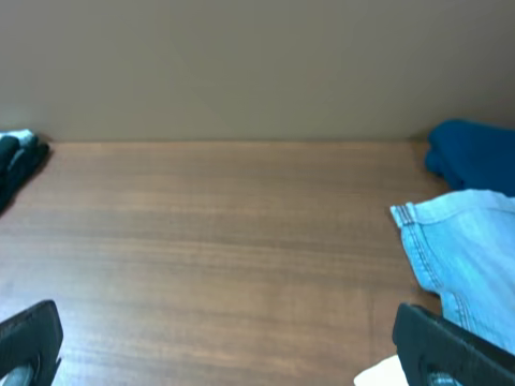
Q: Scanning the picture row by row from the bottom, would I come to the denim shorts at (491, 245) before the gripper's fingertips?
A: no
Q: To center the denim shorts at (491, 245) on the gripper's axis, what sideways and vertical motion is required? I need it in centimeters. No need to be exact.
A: 29 right, 15 down
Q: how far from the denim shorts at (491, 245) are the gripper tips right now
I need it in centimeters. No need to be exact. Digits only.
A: 41
